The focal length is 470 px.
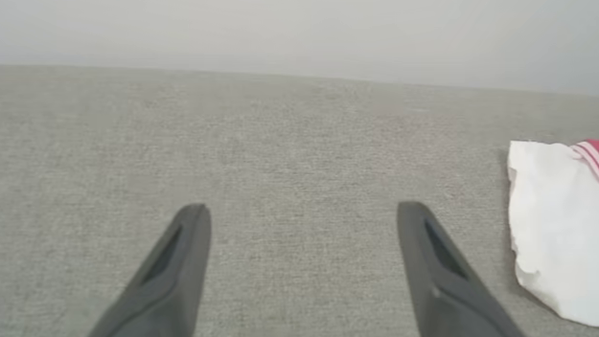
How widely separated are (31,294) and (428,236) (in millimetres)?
200

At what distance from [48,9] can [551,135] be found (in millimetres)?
509

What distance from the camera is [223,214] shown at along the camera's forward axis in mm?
259

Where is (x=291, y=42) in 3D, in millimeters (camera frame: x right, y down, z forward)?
(-9, -150, 557)

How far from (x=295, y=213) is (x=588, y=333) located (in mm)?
154

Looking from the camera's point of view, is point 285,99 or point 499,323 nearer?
point 499,323

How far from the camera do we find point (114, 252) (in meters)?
0.236

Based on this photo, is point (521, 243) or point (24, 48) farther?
point (24, 48)

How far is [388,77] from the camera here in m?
0.600

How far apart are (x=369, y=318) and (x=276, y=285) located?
0.149ft

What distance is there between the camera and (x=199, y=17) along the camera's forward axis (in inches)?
20.74

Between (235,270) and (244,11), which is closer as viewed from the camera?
(235,270)

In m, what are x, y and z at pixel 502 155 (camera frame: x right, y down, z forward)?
(0.140, -0.009, 0.323)

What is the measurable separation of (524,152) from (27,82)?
1.223ft

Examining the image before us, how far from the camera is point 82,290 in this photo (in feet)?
0.724

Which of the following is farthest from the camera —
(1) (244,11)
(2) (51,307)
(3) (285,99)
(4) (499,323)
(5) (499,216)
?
(1) (244,11)

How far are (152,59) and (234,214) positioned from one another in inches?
14.08

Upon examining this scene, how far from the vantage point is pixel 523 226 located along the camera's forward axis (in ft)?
0.870

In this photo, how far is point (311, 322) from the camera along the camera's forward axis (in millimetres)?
216

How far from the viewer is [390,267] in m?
0.240

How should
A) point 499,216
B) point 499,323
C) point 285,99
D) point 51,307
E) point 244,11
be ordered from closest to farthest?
point 499,323, point 51,307, point 499,216, point 285,99, point 244,11

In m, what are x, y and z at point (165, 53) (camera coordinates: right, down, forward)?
(-0.157, -0.135, 0.548)

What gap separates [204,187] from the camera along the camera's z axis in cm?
27.5
